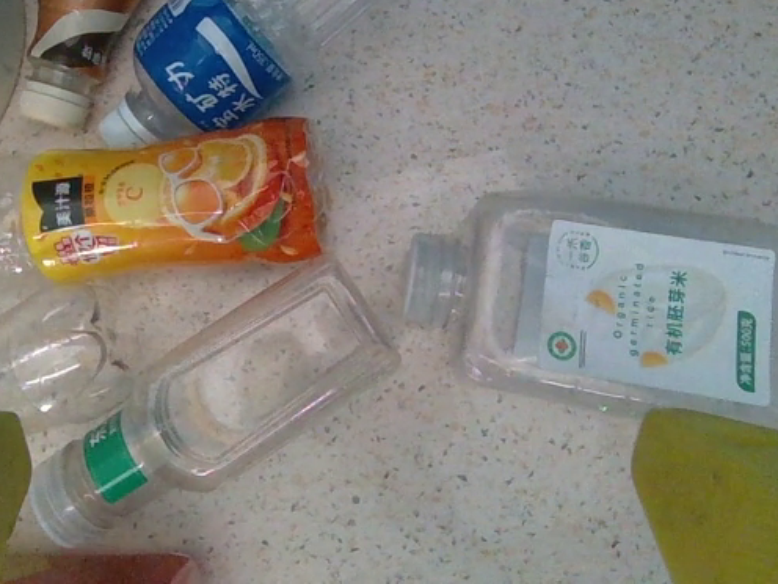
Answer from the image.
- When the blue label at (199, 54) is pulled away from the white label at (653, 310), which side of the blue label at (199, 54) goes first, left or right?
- Left
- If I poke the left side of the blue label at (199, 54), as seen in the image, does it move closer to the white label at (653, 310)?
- Yes
